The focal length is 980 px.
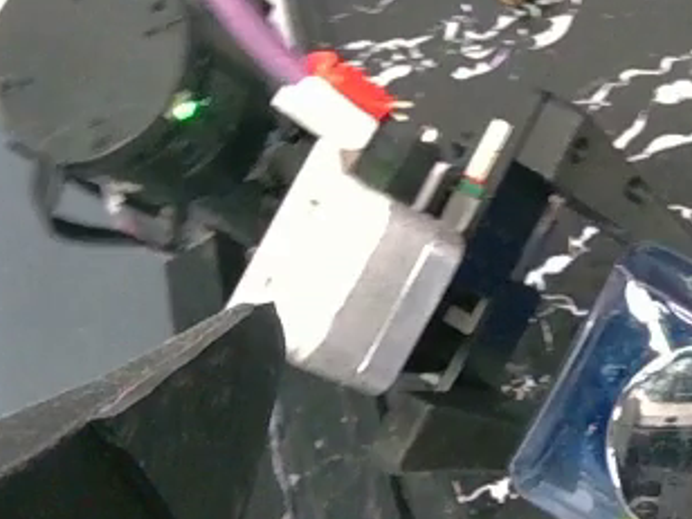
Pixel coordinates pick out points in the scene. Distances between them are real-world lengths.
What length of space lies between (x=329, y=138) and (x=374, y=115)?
1.2 cm

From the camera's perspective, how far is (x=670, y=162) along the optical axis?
0.484 metres

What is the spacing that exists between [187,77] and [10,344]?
1.713ft

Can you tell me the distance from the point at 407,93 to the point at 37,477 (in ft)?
1.717

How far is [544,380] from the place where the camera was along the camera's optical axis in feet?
1.620

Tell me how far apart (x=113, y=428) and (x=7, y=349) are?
66.4 centimetres

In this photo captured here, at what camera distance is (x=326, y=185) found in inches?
9.01

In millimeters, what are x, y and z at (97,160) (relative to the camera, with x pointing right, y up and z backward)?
(-60, 25, -261)

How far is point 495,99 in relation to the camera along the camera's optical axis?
21.98 inches

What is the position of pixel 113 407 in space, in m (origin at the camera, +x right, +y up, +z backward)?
(-0.022, -0.015, -0.106)

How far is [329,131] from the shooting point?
22.6 centimetres

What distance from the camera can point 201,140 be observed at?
10.66 inches

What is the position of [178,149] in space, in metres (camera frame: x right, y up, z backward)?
(-0.042, 0.029, -0.267)

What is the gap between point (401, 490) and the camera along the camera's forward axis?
0.536 m

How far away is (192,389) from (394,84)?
1.640 ft

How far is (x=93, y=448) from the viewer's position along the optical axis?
3.95 inches

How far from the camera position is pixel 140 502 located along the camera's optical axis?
110mm

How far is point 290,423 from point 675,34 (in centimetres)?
30.7
